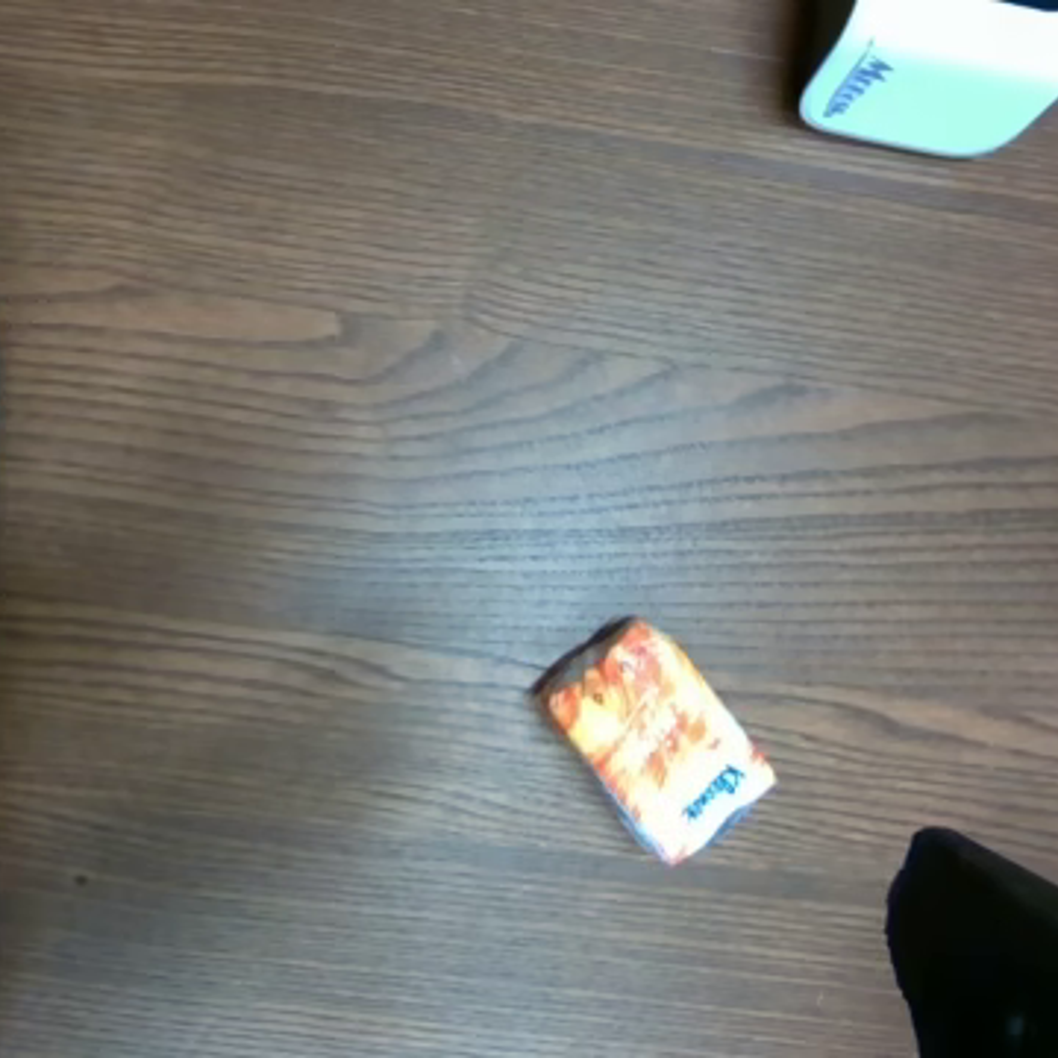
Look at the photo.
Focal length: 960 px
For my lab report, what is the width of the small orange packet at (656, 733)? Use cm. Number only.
5.3
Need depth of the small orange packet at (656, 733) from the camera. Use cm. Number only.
33.8
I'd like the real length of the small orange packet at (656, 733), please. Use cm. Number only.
8.2
